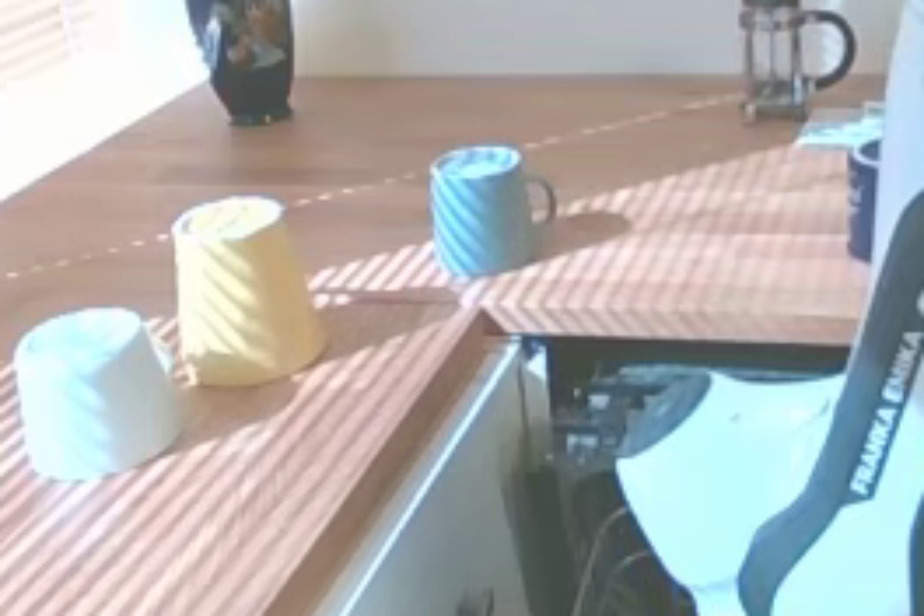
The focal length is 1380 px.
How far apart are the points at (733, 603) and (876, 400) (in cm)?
20.5
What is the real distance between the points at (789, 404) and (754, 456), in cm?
3.4
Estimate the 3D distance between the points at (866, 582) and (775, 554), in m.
0.044
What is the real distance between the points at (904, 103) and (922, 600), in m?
0.226
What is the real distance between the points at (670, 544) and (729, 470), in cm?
5.5
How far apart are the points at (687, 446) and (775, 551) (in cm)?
10.0
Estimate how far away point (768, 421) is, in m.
0.735
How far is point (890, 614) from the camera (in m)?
0.630
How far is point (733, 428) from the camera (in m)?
0.737
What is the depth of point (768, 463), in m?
0.743
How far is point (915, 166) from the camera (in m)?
0.600
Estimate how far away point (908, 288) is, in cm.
59.2
